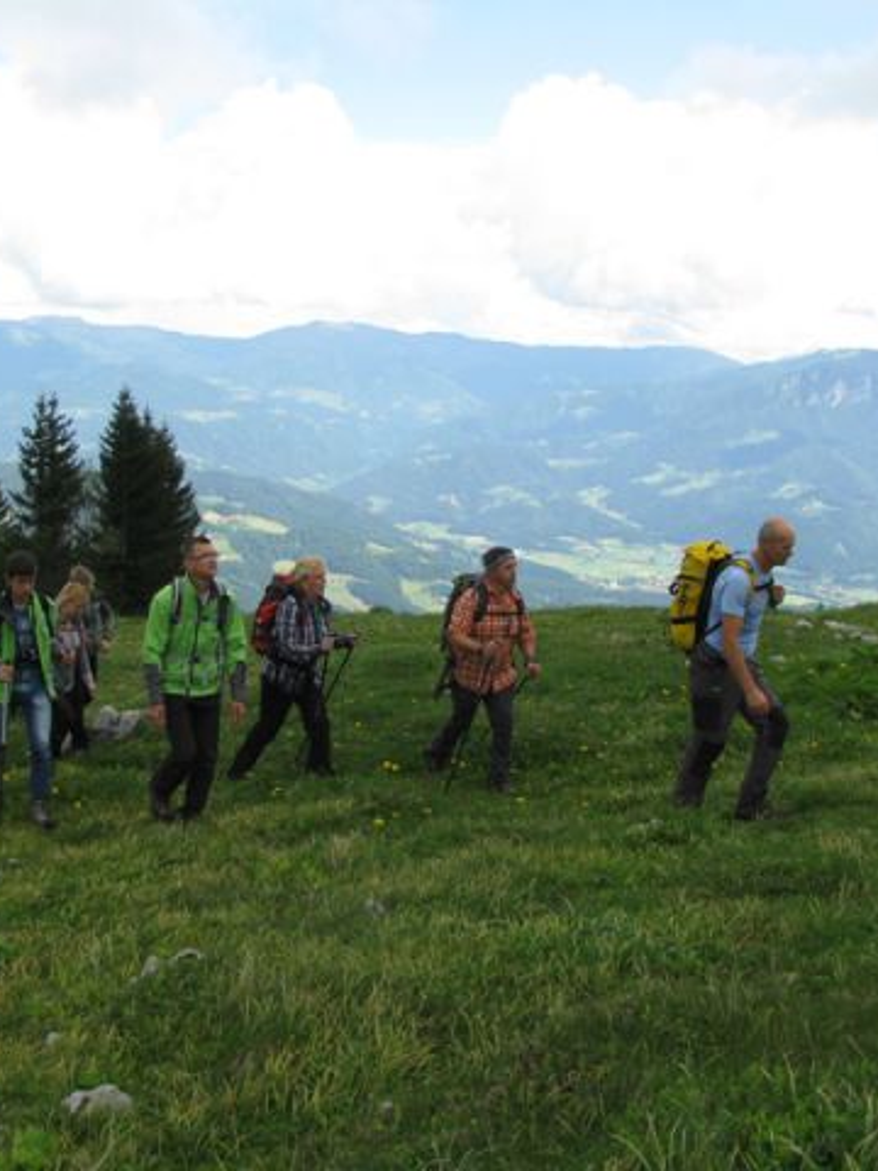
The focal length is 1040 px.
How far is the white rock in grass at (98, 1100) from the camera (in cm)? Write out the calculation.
Opposite edges: (63, 1103), (132, 1099)
True span ≈ 33.2 cm
Apparent span = √((132 - 63)² + (1103 - 1099)²) = 69 px
Depth = focal length × true span / apparent span = 1040 × 33.2 / 69 = 500.4 cm
